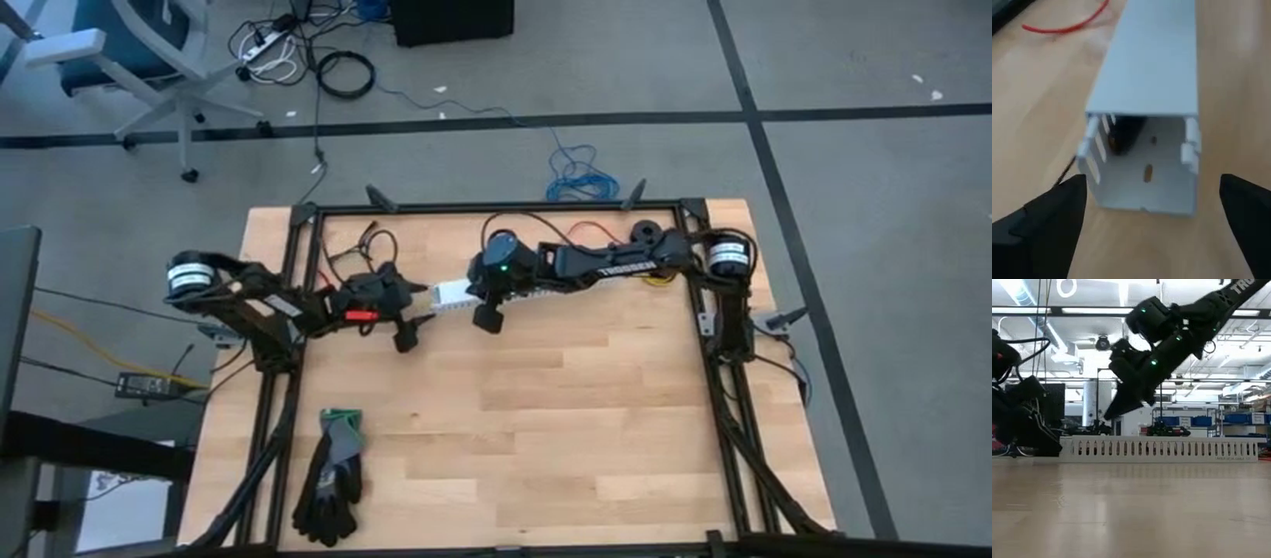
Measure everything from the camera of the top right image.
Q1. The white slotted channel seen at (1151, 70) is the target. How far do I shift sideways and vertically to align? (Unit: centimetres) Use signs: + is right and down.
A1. -0.1, -4.6

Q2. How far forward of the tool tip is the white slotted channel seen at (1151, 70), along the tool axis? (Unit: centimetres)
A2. 4.1

